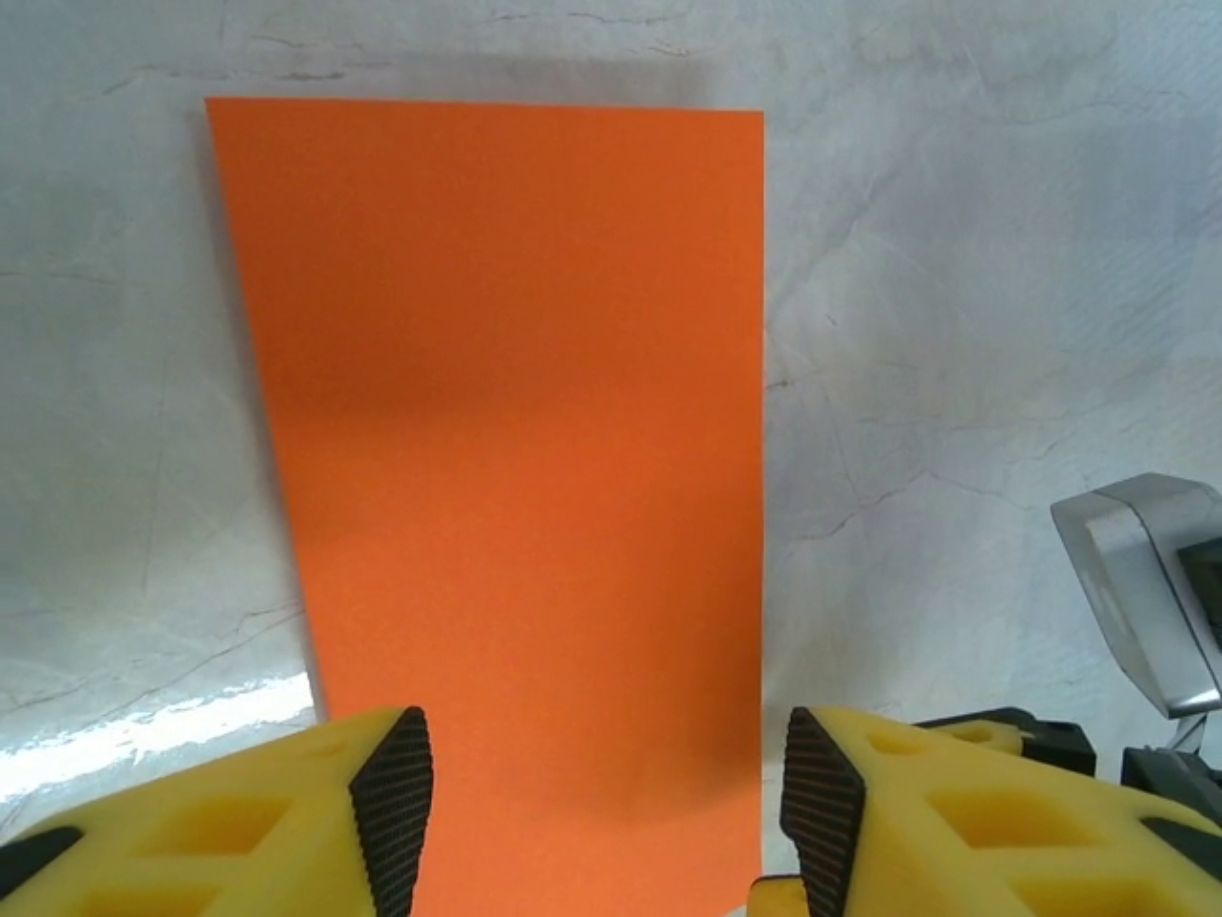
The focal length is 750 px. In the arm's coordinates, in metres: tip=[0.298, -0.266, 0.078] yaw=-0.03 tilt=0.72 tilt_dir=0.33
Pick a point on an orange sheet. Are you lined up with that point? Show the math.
Orange sheet: pixel (503, 297)
Spot straight below the gripper: (414, 609)
Gap right in the picture ≈ 0.018 m
Gap up in the picture ≈ 0.055 m
Picture right, in the arm's axes = (cos(yaw), sin(yaw)) = (cos(-0.03), sin(-0.03)) = (1.000, -0.030)
Picture up, in the arm's axes = (-sin(yaw), cos(yaw)) = (0.030, 1.000)
Move = gap right * picture right + gap up * picture up = 0.018 * (1.000, -0.030) + 0.055 * (0.030, 1.000) = (0.020, 0.054) m
Goal = tip + move = (0.298, -0.266) + (0.020, 0.054) = (0.318, -0.212) m
Length of the move = sqrt(0.020^2 + 0.054^2) = 0.058 m
Lined up (within 0.02 m)? 0.058 >= 0.02, so no
